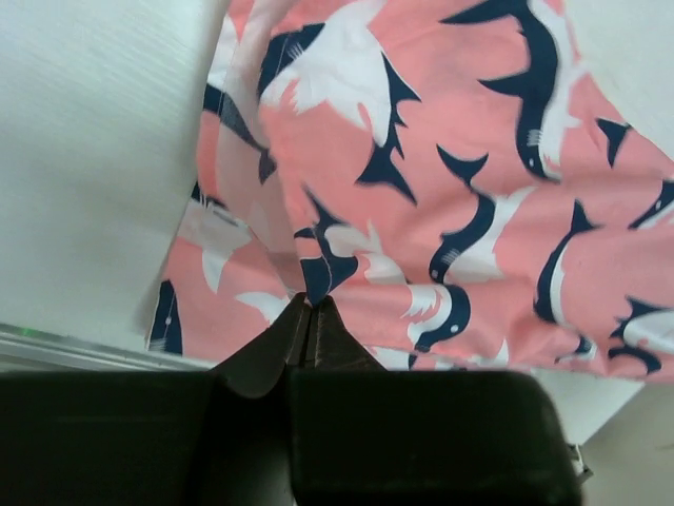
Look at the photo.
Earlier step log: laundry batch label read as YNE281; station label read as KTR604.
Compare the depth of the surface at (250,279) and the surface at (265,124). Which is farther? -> surface at (250,279)
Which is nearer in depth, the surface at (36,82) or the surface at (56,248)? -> surface at (36,82)
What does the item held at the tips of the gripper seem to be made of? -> It seems to be made of soft cloth.
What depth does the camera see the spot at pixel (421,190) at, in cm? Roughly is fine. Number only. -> 32
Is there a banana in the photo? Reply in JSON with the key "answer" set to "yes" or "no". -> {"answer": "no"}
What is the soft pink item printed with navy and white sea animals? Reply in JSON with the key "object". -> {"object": "piece of fabric"}
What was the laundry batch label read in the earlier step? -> YNE281
